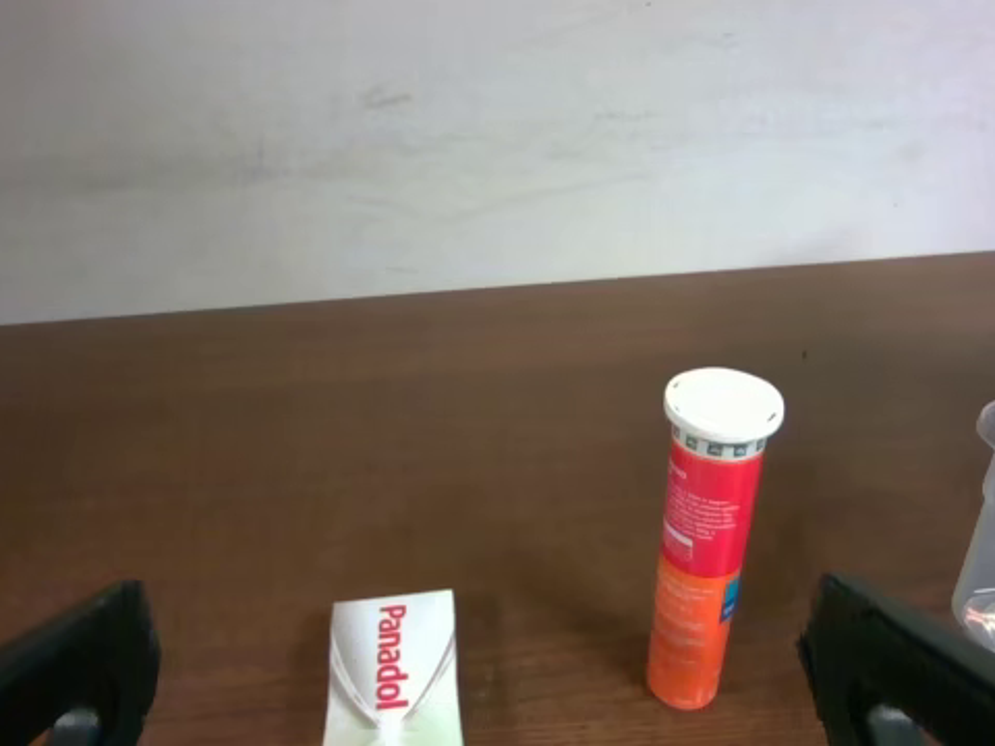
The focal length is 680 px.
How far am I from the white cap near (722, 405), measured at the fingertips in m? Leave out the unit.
0.129
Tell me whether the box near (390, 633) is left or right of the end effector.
left
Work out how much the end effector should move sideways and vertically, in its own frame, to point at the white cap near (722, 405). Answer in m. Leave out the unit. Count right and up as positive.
[0.071, -0.024]
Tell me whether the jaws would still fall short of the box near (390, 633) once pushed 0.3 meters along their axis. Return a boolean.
false
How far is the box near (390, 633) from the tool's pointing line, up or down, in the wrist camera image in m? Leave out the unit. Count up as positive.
-0.134
